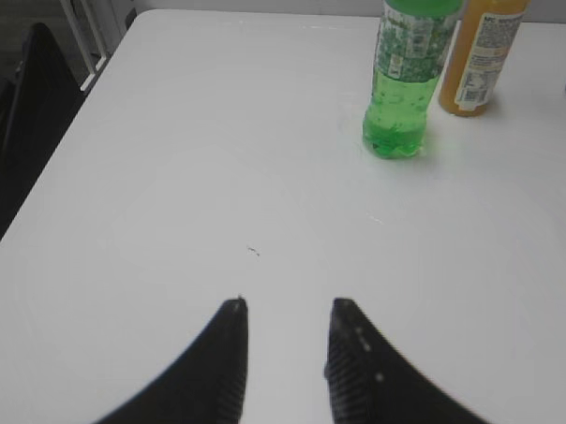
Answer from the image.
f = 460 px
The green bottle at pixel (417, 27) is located 308 millimeters from the end effector's fingertips.
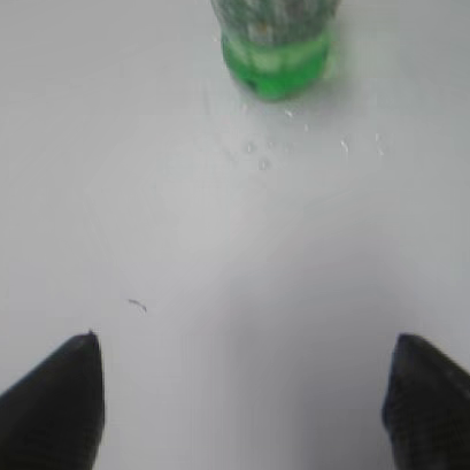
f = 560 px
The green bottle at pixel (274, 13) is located 173 millimeters from the end effector's fingertips.
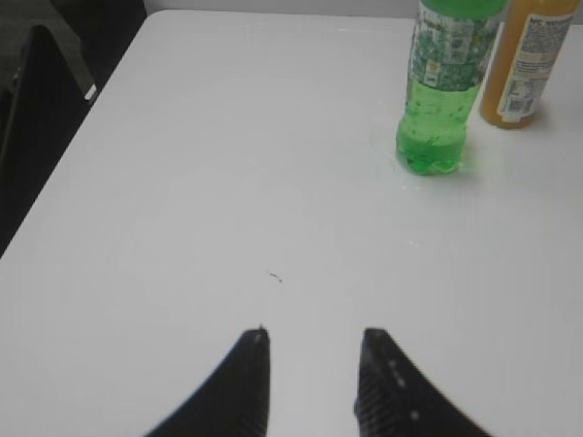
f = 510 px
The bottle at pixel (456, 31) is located 307 millimeters from the end effector's fingertips.
